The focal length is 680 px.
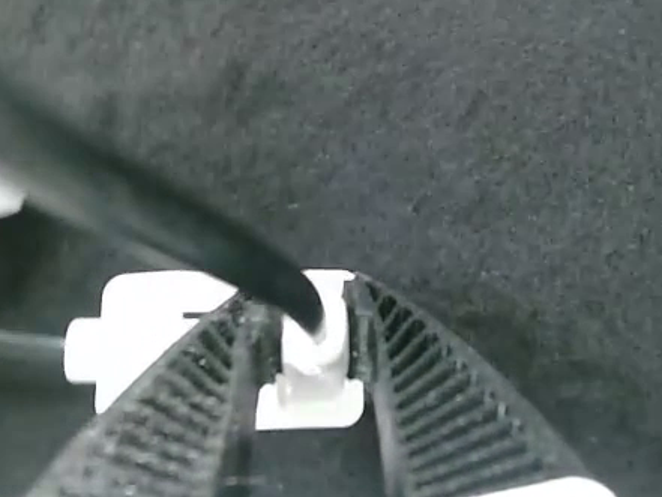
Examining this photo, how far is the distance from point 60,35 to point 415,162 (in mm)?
85

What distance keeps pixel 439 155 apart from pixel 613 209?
40 mm

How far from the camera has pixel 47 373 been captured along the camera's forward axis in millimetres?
150

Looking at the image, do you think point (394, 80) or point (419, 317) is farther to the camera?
point (394, 80)

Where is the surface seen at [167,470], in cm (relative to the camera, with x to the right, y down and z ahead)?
(-2.0, 2.7, 8.7)

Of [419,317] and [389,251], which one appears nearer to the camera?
[419,317]

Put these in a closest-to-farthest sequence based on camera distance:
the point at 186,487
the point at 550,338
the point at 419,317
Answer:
the point at 186,487, the point at 419,317, the point at 550,338

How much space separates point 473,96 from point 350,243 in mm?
43

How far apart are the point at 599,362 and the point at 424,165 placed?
5.7 centimetres

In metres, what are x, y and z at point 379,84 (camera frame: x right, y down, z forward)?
(0.011, -0.037, 0.152)

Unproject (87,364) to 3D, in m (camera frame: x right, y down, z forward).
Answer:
(-0.044, 0.021, 0.127)

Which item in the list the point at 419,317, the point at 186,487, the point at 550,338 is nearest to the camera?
the point at 186,487

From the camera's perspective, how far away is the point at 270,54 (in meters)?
0.153

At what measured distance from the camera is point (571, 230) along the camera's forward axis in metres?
0.148

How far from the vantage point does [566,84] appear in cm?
15.0

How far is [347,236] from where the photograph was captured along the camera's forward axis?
0.149m

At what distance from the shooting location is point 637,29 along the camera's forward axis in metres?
0.150

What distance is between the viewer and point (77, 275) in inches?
5.96

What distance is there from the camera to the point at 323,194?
15.0cm

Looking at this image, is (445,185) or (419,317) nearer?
(419,317)

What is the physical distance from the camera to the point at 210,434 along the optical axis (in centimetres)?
9.3

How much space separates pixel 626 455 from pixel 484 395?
0.217ft

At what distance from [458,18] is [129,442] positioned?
11.2 cm
